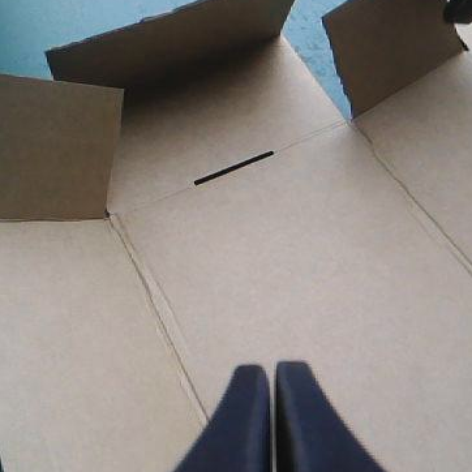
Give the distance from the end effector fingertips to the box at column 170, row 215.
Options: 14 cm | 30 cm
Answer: 30 cm
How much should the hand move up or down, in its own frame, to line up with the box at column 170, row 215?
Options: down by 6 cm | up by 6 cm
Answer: down by 6 cm
